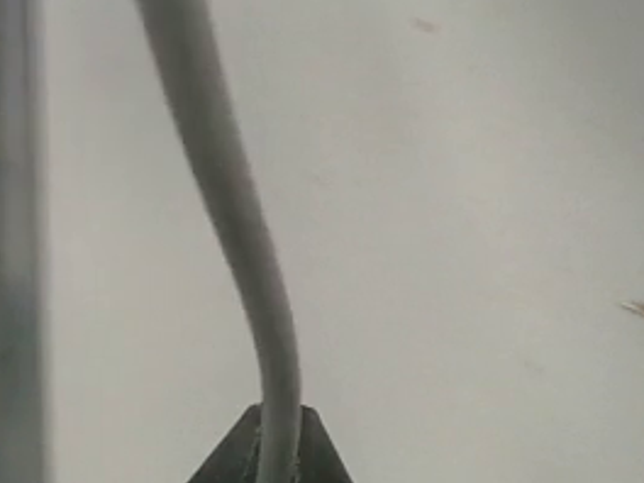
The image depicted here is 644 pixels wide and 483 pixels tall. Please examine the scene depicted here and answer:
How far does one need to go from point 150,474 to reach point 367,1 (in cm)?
26.8

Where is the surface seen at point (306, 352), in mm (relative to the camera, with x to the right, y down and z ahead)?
(-7, 47, 396)

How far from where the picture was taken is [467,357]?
1.248ft

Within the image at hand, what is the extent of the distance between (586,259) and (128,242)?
206 millimetres

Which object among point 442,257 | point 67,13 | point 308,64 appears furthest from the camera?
point 67,13

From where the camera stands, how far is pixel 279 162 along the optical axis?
456 mm

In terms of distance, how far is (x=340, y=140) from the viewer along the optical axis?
0.456 meters

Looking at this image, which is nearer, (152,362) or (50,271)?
(152,362)

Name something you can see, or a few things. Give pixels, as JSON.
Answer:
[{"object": "cable", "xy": [193, 91]}]

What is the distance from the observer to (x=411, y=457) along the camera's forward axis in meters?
0.360

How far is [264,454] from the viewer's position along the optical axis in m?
0.116

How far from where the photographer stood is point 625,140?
1.395 feet

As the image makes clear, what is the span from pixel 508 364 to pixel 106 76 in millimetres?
268

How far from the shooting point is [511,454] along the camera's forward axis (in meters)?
0.354

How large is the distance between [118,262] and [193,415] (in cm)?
9.0

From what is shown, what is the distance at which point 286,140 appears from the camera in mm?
463

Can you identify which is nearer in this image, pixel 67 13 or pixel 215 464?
pixel 215 464

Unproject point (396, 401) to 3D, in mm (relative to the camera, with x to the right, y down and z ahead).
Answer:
(29, 64, 375)
